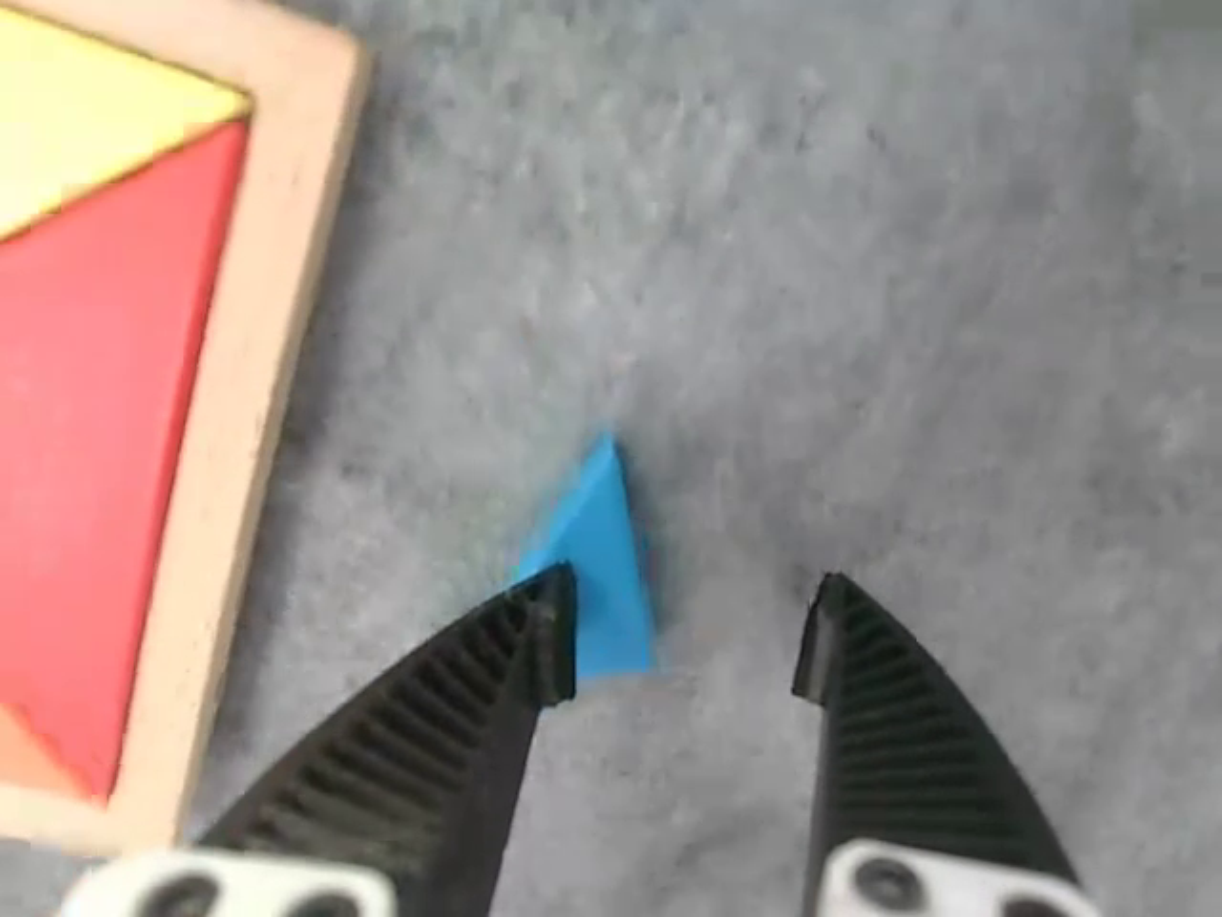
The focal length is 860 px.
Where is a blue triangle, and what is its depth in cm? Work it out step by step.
Pixel: (598, 566)
Opposite edges: (516, 573), (638, 549)
Apparent size = sqrt((638 - 516)^2 + (573 - 549)^2) = 124 px
Physical size ≈ 1.8 cm
Distance = focal length * physical size / apparent size = 860 * 1.8 / 124 = 12.5 cm
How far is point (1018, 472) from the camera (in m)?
0.127
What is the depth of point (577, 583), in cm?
12.4
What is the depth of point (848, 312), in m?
0.118
